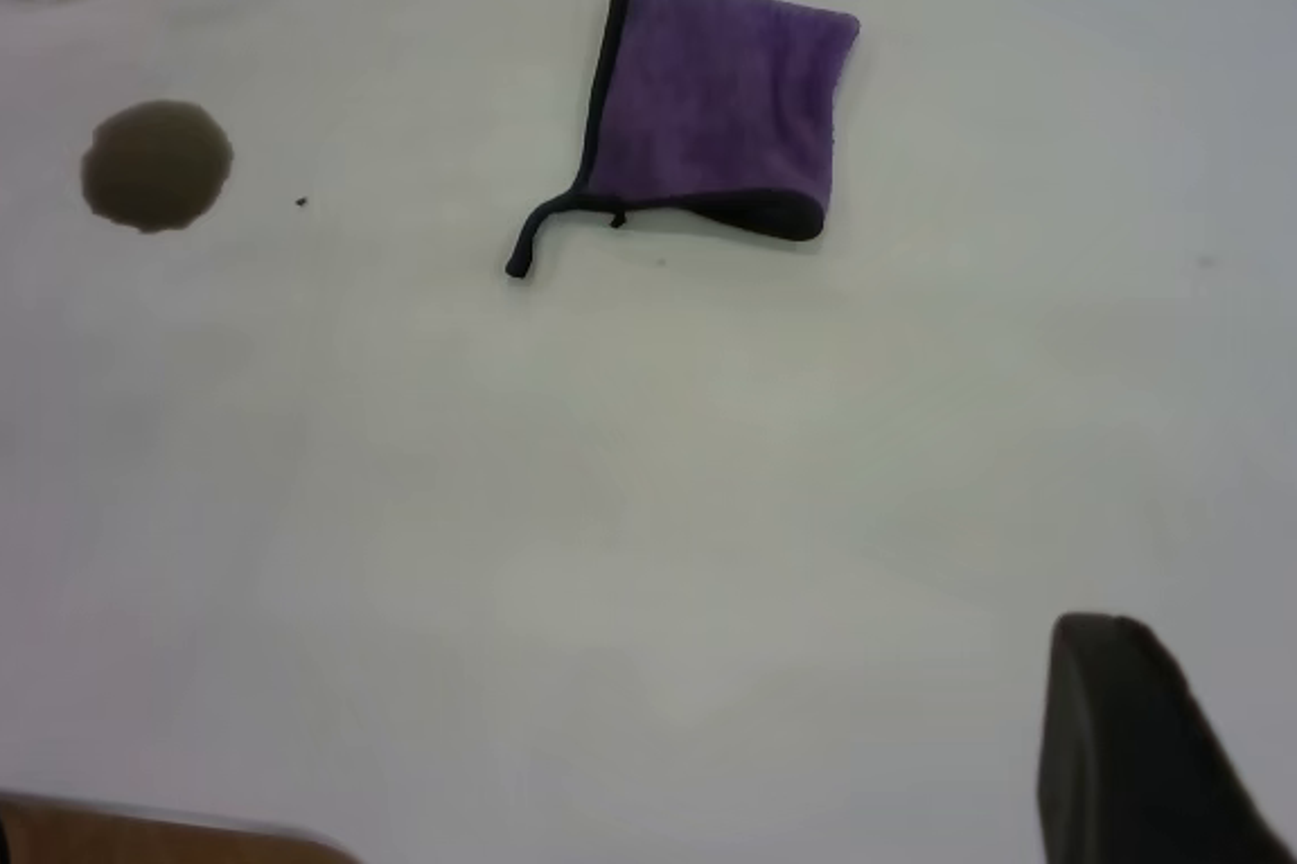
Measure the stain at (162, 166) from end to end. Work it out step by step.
Actual span ≈ 6.0 cm
Edge pixels: (82, 166), (231, 166)
Span in pixels = 231 - 82 = 149 px
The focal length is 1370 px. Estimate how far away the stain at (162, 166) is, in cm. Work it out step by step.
Depth = focal length · actual span / span in pixels = 1370 · 6.0 / 149 = 55.2 cm
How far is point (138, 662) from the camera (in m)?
0.474
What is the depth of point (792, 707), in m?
0.471
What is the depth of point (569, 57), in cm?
60.6
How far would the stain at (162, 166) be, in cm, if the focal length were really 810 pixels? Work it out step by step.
Depth = focal length · actual span / span in pixels = 810 · 6.0 / 149 = 32.6 cm
